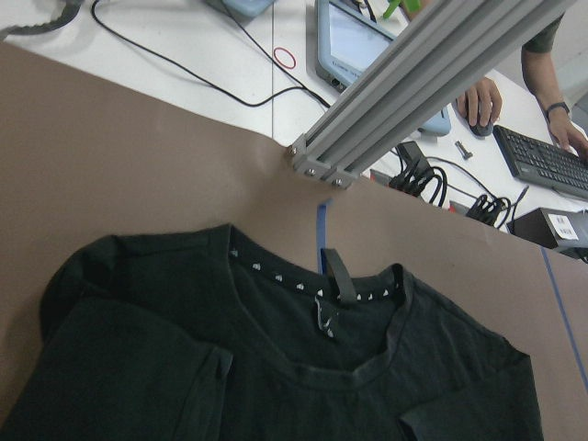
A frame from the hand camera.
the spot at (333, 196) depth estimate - 423mm
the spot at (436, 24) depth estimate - 280mm
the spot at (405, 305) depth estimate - 399mm
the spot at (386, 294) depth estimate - 401mm
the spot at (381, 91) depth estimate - 323mm
